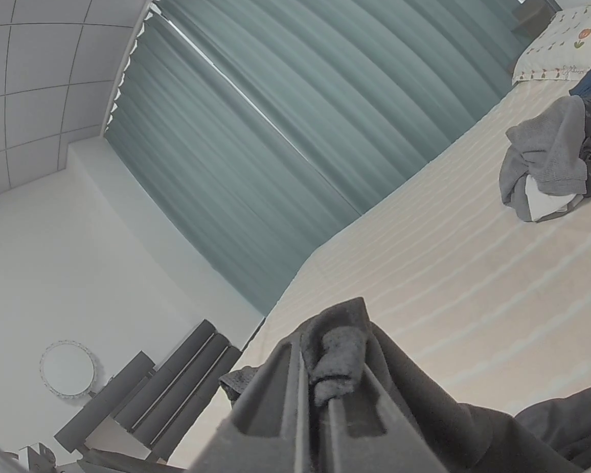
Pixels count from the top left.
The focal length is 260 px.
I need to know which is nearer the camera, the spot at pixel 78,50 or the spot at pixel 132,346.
Closer: the spot at pixel 78,50

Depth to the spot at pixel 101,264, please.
It's 2.38 m away.

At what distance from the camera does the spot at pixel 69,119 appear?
Close to 2.01 m.

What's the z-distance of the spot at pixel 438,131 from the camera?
That's 1.38 m.

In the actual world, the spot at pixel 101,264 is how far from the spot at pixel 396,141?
Looks like 2.89 m.

